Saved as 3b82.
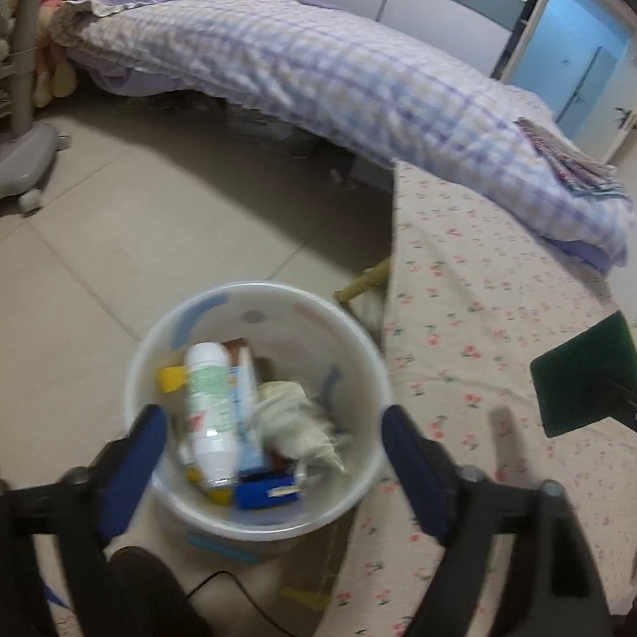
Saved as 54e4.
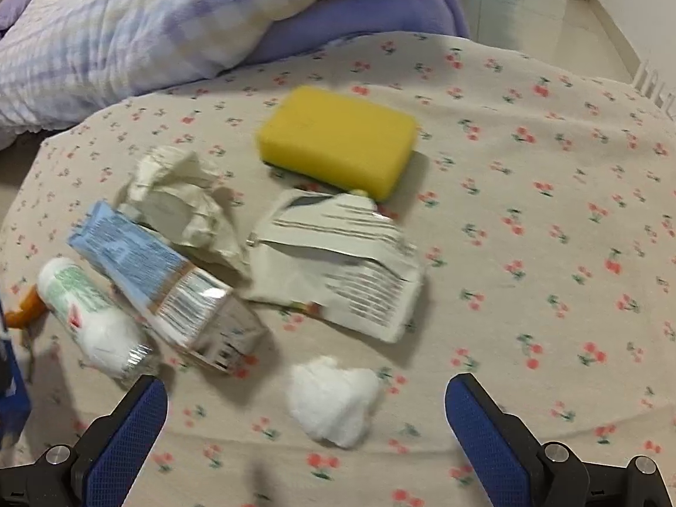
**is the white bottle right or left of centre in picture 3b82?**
left

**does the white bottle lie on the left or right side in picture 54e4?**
left

